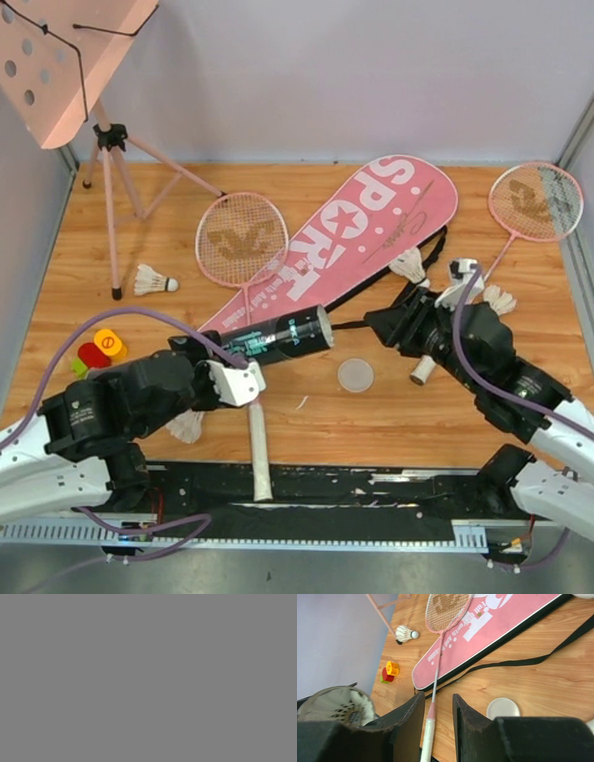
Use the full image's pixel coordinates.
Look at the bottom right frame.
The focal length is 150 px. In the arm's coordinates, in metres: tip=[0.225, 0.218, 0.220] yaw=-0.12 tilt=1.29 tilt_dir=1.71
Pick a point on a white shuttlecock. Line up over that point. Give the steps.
White shuttlecock: pixel (339, 706)
Spot straight below the gripper: (510, 710)
Gap right in the image: about -0.081 m
Gap up in the image: about -0.010 m (as if seen from straight overhead; perspective puts the point's pixel above the landing spot)
Image right, in the arm's axes = (cos(yaw), sin(yaw)) = (cos(-0.12), sin(-0.12)) = (0.993, -0.120)
Image up, in the arm's axes = (-sin(yaw), cos(yaw)) = (0.120, 0.993)
Move = gap right * image right + gap up * image up = -0.081 * (0.993, -0.120) + (-0.010) * (0.120, 0.993) = (-0.082, 0.000) m
New position = tip + move = (0.225, 0.218) + (-0.082, 0.000) = (0.143, 0.218) m
Distance to move = sqrt((-0.082)^2 + 0.000^2) = 0.082 m
Lined up already (within 0.02 m)? 0.082 >= 0.02, so no
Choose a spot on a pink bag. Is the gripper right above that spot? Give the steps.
Pink bag: pixel (493, 625)
Spot straight below the gripper: (510, 710)
Gap right in the image: about -0.007 m
Gap up in the image: about 0.190 m
Image right, in the arm's axes = (cos(yaw), sin(yaw)) = (cos(-0.12), sin(-0.12)) = (0.993, -0.120)
Image up, in the arm's axes = (-sin(yaw), cos(yaw)) = (0.120, 0.993)
Move = gap right * image right + gap up * image up = -0.007 * (0.993, -0.120) + 0.190 * (0.120, 0.993) = (0.016, 0.190) m
New position = tip + move = (0.225, 0.218) + (0.016, 0.190) = (0.241, 0.408) m
Distance to move = sqrt(0.016^2 + 0.190^2) = 0.191 m
Lined up (within 0.02 m)? 0.191 >= 0.02, so no
